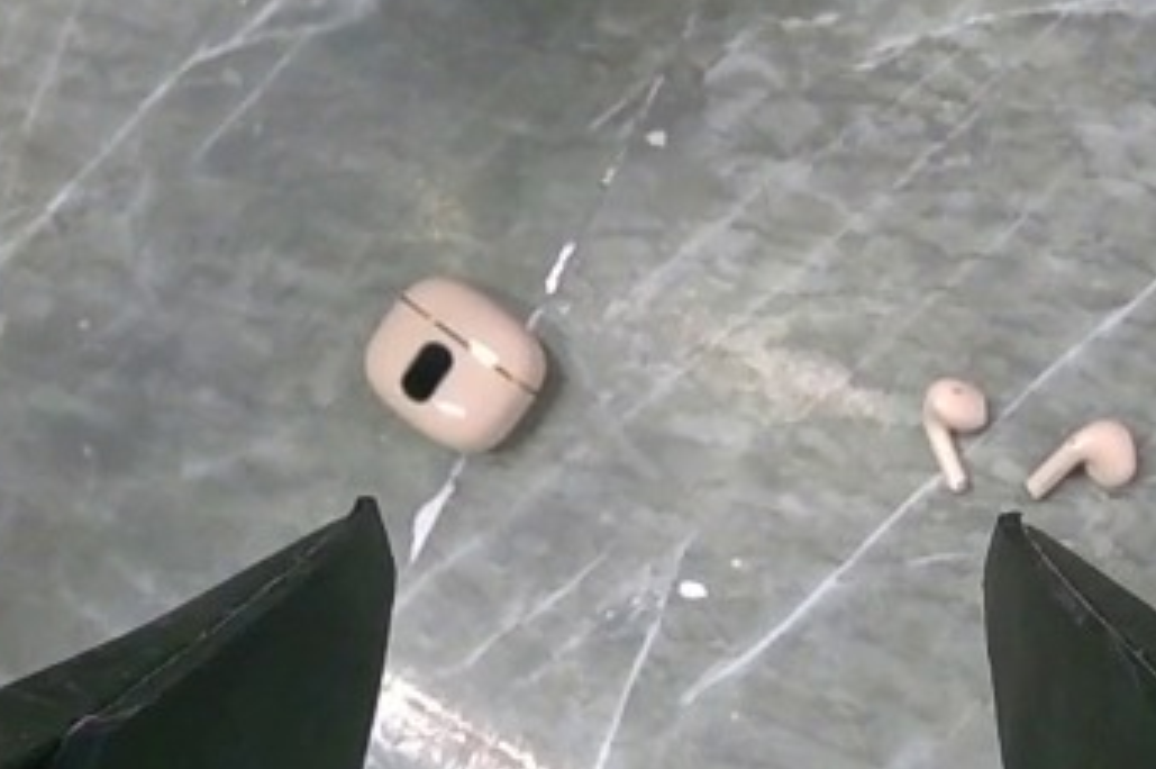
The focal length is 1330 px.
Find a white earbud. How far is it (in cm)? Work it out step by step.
Pixel: (1103, 446)
Edges: (1043, 462), (1133, 450)
Apparent size = sqrt((1133 - 1043)**2 + (462 - 450)**2) = 91 px
Actual size ~ 2.4 cm
Distance from the camera = focal length * actual size / apparent size = 1330 * 2.4 / 91 = 35.1 cm
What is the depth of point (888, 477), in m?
0.387
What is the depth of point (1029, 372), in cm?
38.4
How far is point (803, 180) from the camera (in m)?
0.410
